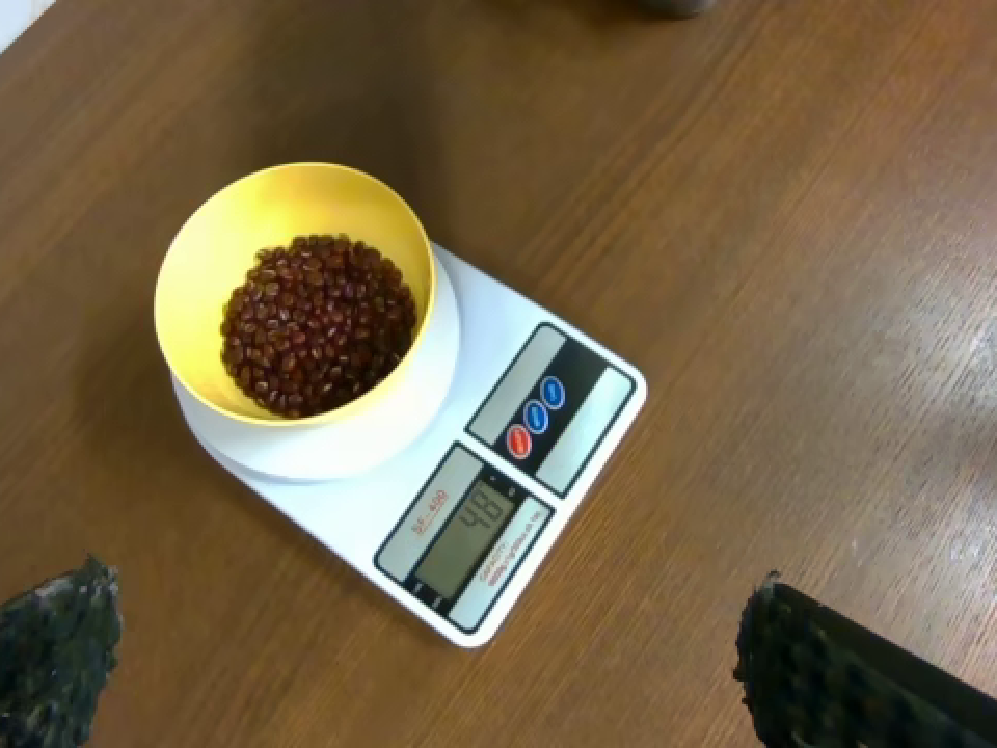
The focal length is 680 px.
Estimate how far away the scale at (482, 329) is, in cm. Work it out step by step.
Physical size ≈ 15.2 cm
Edges: (316, 538), (490, 277)
Size in the image = √((490 − 316)² + (538 − 277)²) = 314 px
Depth = focal length × physical size ÷ size in the image = 680 × 15.2 ÷ 314 = 32.9 cm
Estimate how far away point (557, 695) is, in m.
0.298
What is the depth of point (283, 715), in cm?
30.6
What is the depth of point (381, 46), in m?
0.427
